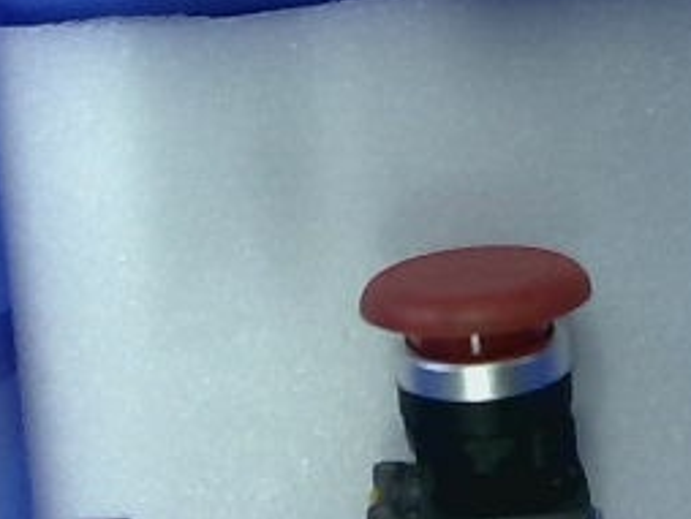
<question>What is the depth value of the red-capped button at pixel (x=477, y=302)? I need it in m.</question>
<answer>~0.197 m.</answer>
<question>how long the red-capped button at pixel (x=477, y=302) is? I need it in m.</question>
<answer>~0.036 m.</answer>
